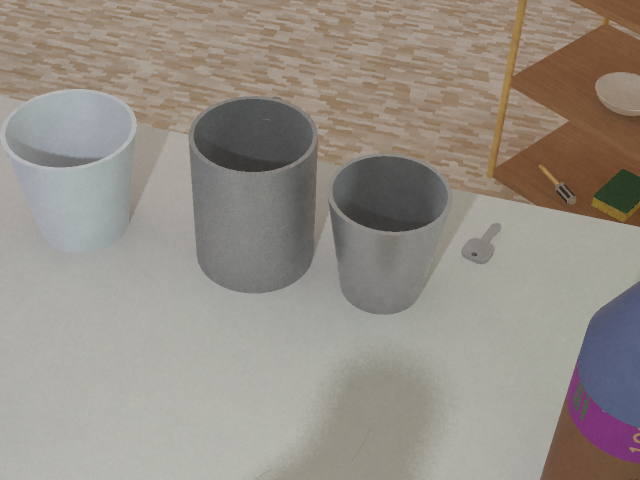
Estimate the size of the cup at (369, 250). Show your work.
True size: about 9.9 cm
Edge pixels: (351, 303), (404, 155)
Size in pixels = sqrt((404 - 351)^2 + (303 - 155)^2) = 157 px
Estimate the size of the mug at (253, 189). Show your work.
True size: about 12.5 cm
Edge pixels: (253, 96), (253, 292)
Size in pixels = 292 - 96 = 196 px
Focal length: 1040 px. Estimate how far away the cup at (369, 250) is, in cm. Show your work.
Depth = focal length * true size / size in pixels = 1040 * 9.9 / 157 = 65.6 cm
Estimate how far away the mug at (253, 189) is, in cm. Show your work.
Depth = focal length * true size / size in pixels = 1040 * 12.5 / 196 = 66.3 cm
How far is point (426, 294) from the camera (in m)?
0.675
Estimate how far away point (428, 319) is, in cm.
65.9
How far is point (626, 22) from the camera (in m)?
1.523
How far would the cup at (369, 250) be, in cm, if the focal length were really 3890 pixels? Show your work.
Depth = focal length * true size / size in pixels = 3890 * 9.9 / 157 = 245.3 cm
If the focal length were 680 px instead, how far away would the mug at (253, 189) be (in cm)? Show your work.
Depth = focal length * true size / size in pixels = 680 * 12.5 / 196 = 43.4 cm
